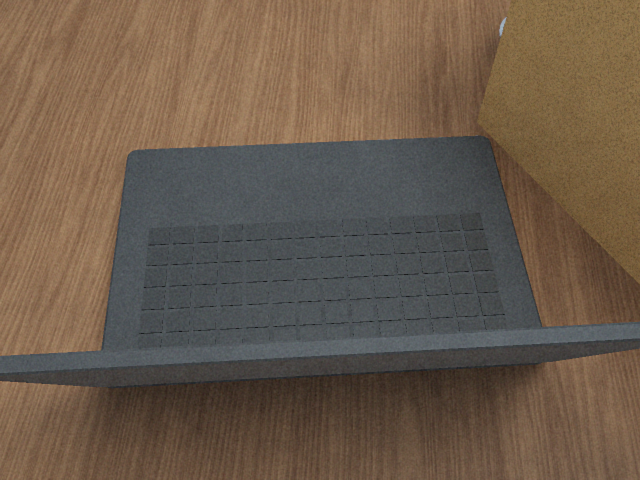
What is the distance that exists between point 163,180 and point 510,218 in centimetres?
28.5

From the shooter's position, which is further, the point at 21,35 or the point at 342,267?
the point at 21,35

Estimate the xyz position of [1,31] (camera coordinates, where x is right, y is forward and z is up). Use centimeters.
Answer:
(-32.4, 67.9, 21.2)

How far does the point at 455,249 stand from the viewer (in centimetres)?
51.6

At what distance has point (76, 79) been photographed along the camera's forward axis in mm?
640

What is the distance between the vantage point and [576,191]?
0.533 m

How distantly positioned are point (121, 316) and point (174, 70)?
276 mm

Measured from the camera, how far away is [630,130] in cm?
45.8

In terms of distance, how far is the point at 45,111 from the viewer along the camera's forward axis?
615mm

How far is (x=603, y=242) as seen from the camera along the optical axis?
53.1cm

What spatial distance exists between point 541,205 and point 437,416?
0.210 m

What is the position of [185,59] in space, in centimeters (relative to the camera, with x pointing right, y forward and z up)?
(-13.2, 65.7, 17.8)

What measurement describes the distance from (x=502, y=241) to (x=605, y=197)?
83mm

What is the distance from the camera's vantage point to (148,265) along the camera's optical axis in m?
0.506

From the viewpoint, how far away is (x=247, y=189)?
0.550 m

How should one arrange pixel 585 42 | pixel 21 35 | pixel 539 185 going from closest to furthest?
pixel 585 42, pixel 539 185, pixel 21 35

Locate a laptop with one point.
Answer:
[315, 269]

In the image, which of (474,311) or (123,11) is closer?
(474,311)
